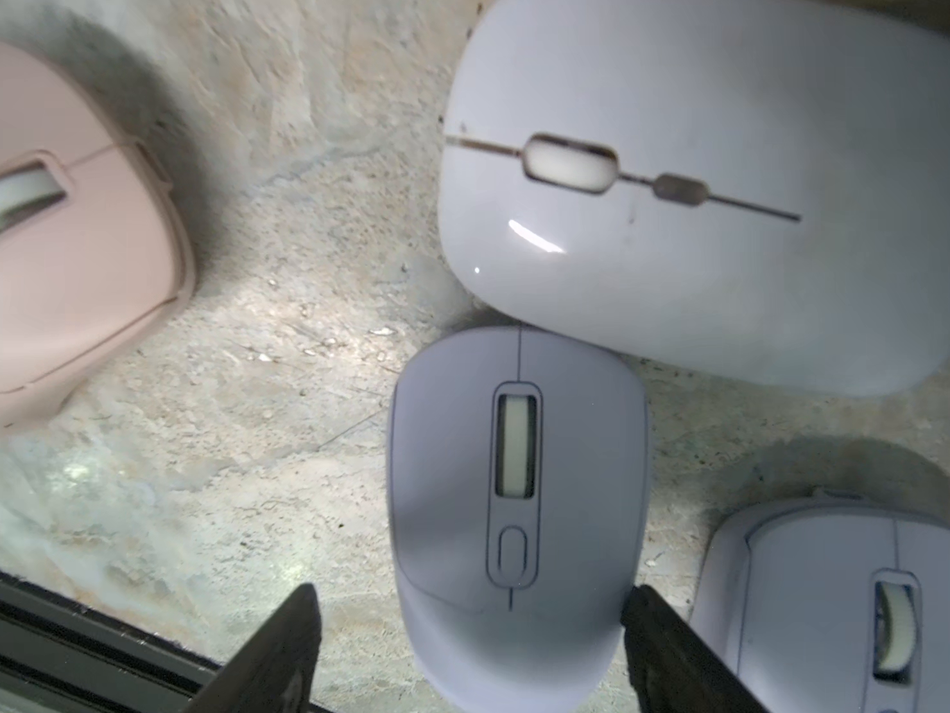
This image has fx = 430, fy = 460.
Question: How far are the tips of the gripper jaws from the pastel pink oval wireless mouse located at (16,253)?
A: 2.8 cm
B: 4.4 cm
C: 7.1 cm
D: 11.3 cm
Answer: D

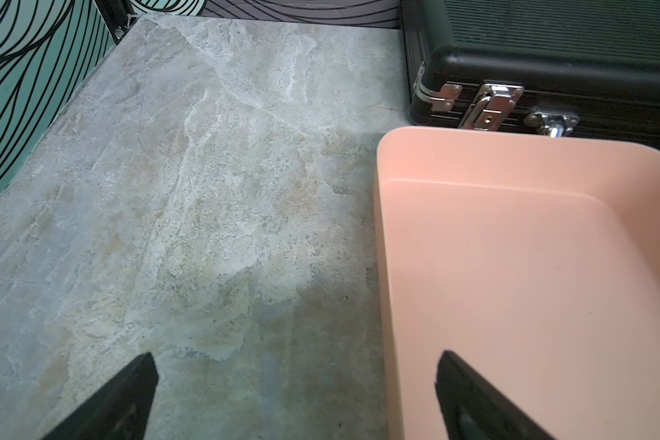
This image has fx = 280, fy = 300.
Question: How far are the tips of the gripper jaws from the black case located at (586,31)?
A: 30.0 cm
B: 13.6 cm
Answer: A

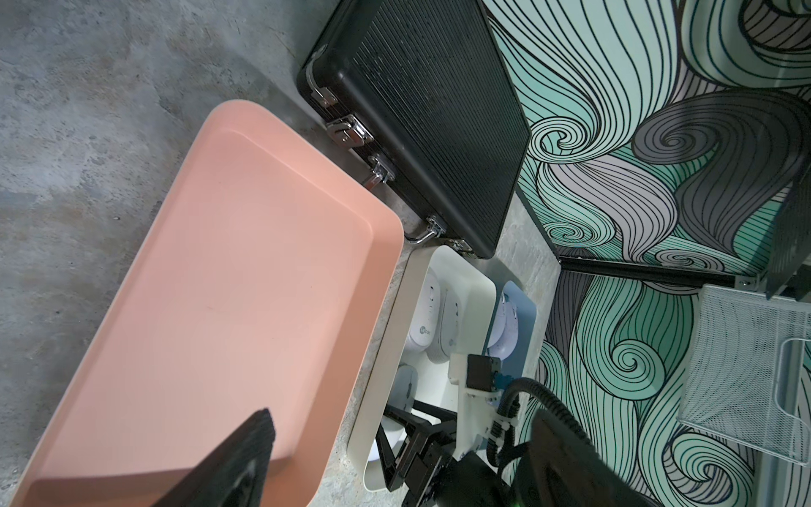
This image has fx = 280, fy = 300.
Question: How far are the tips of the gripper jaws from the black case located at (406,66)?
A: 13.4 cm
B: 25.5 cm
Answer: B

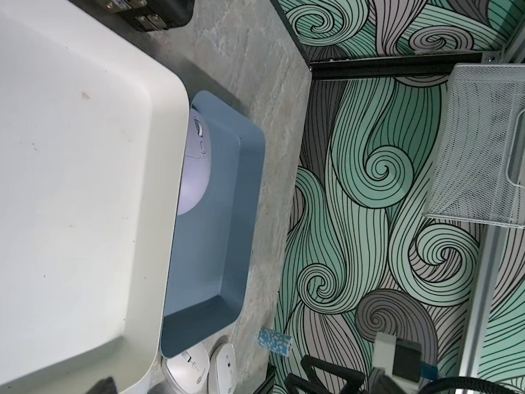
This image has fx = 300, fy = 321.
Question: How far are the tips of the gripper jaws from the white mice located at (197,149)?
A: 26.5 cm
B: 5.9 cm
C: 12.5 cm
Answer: A

